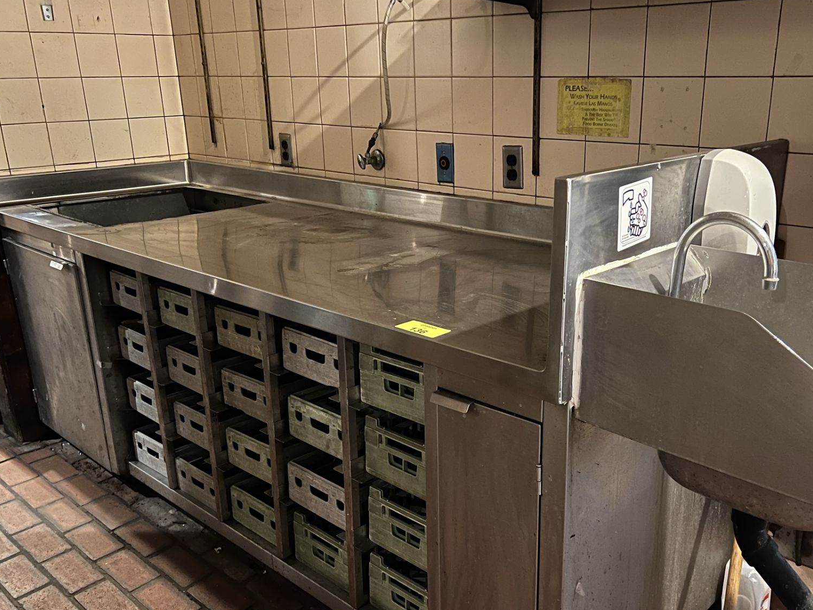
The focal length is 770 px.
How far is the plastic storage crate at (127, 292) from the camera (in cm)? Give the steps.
Endpoints: (111, 271), (140, 312)
Actual span ≈ 16.2 cm
Span in pixels = √((140 − 111)² + (312 − 271)²) = 50 px
Distance = focal length × actual span ÷ span in pixels = 770 × 16.2 ÷ 50 = 249.5 cm
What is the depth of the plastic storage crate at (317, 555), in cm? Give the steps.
Endpoints: (295, 511), (347, 590)
Actual span ≈ 26.1 cm
Span in pixels = √((347 − 295)² + (590 − 511)²) = 95 px
Distance = focal length × actual span ÷ span in pixels = 770 × 26.1 ÷ 95 = 211.5 cm
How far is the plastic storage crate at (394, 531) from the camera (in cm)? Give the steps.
Endpoints: (375, 481), (425, 570)
Actual span ≈ 24.5 cm
Span in pixels = √((425 − 375)² + (570 − 481)²) = 102 px
Distance = focal length × actual span ÷ span in pixels = 770 × 24.5 ÷ 102 = 185.0 cm
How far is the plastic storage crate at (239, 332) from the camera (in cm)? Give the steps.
Endpoints: (216, 306), (262, 358)
Actual span ≈ 19.2 cm
Span in pixels = √((262 − 216)² + (358 − 306)²) = 69 px
Distance = focal length × actual span ÷ span in pixels = 770 × 19.2 ÷ 69 = 214.3 cm
